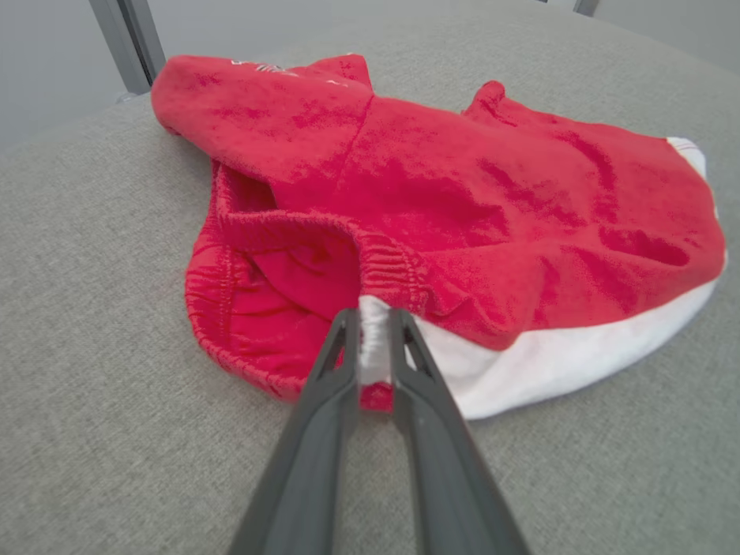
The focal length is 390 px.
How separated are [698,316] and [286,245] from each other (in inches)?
7.41

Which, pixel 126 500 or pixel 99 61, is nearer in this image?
pixel 126 500

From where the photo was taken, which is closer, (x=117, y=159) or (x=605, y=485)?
(x=605, y=485)

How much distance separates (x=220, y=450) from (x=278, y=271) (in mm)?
61

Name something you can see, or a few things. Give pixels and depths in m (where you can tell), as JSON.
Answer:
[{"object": "shorts", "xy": [493, 188], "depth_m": 0.152}, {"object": "white band", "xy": [572, 362]}]

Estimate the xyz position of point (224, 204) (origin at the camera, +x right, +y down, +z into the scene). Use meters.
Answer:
(-0.054, -0.027, 0.146)

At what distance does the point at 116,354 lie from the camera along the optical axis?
14.4cm

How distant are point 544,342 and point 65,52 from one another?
57.9 cm

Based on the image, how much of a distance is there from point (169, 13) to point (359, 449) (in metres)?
0.593

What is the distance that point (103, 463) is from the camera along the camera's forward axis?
12.3cm

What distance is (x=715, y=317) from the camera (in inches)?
6.93

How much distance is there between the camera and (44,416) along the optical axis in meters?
0.130

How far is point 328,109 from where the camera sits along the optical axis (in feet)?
0.475

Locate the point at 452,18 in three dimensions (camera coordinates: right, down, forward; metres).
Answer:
(0.089, -0.278, 0.404)

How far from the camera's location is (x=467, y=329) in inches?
4.77

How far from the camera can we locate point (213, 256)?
5.70 inches

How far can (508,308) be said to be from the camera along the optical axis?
4.88 inches

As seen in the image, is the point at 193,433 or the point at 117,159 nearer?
the point at 193,433
